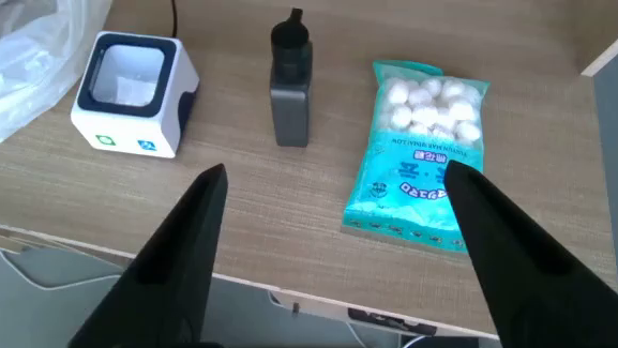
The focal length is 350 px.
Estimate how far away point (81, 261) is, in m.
1.123
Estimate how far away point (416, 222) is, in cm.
35.8
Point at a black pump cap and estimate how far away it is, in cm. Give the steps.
Position in the image: (290, 38)
Opposite edges: (272, 46), (309, 43)
Apparent span = sqrt((309 - 272)^2 + (46 - 43)^2) = 37 px
Real span ≈ 2.9 cm
Depth = focal length * real span / apparent span = 350 * 2.9 / 37 = 27.4 cm
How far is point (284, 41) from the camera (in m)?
0.282
